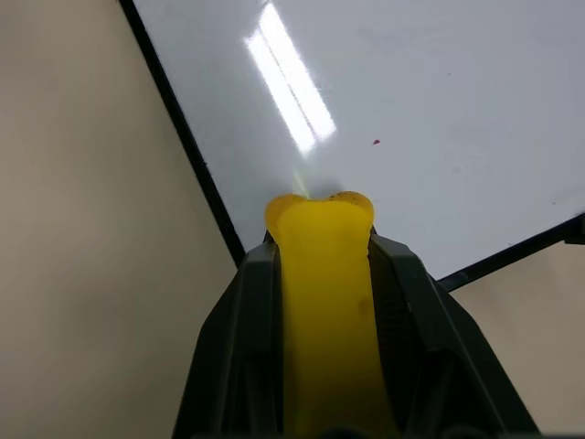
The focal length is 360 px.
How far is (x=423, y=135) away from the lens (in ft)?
0.37

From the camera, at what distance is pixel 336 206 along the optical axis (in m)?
0.09

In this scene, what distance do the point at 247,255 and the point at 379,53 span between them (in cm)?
7.7

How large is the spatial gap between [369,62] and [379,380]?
0.09 metres

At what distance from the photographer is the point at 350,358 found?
0.08 meters

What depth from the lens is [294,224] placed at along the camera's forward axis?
3.55 inches

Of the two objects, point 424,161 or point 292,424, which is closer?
point 292,424

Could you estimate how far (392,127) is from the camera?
113 mm

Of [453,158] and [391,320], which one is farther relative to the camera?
[453,158]

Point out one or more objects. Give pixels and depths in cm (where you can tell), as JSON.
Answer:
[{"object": "whiteboard", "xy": [438, 101]}, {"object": "eraser", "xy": [324, 302], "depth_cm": 8.2}]

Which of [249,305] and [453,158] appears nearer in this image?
[249,305]

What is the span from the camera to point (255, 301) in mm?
70

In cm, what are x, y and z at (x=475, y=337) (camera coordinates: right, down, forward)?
(3.4, 2.1, 6.4)

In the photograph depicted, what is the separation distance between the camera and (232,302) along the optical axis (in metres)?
0.07

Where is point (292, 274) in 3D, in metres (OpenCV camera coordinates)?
(0.001, 0.013, 0.085)

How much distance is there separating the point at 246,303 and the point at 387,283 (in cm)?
3.1

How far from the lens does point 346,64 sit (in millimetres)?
113

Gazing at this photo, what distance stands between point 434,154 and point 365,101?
0.03 m
